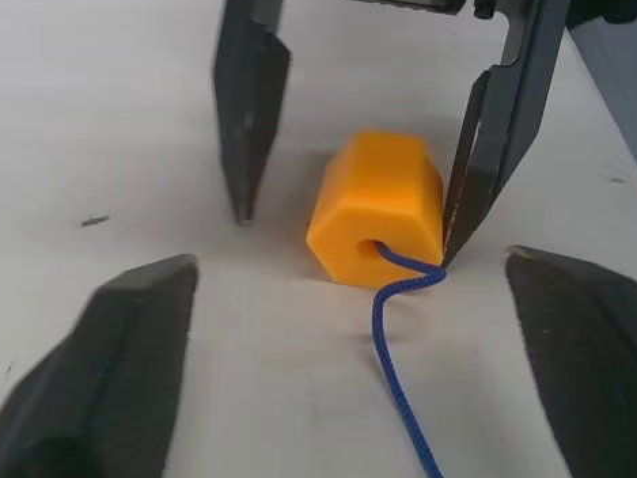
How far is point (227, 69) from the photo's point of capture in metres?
0.134

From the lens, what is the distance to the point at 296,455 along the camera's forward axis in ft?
0.372

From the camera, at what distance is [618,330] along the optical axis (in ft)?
0.213

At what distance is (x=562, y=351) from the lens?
7.8cm

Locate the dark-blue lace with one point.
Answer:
[404,405]

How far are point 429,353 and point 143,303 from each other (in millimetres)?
80

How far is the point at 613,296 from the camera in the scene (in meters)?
0.070

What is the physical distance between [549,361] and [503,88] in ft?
0.223

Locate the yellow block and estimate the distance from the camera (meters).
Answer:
(375, 208), 0.121 meters

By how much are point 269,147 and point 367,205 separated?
39 mm

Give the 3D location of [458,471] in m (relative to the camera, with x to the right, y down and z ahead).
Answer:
(0.028, 0.047, 0.111)

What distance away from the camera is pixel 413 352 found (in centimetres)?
13.1

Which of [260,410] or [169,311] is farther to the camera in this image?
[260,410]

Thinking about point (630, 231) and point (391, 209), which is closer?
point (391, 209)

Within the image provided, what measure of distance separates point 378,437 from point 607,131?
0.489ft

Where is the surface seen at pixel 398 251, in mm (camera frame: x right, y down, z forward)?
(19, 3, 129)

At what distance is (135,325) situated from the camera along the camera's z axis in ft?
0.220

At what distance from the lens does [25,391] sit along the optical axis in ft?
0.193

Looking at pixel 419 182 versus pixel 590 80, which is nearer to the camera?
pixel 419 182
